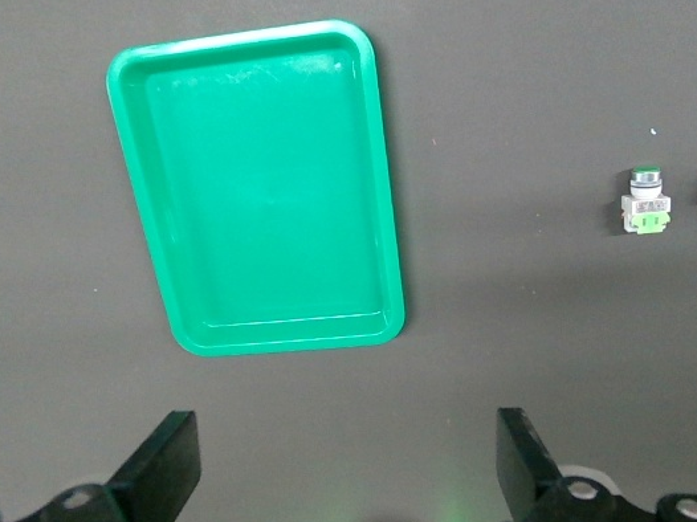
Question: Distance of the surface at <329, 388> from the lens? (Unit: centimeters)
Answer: About 62.4 cm

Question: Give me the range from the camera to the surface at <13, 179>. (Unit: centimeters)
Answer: About 58.5 cm

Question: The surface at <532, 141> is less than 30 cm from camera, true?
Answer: Nope

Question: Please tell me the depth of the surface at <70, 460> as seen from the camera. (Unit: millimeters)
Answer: About 714 mm

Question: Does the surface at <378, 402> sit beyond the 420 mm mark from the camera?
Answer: Yep

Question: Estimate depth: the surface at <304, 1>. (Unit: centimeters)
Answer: About 48.4 cm

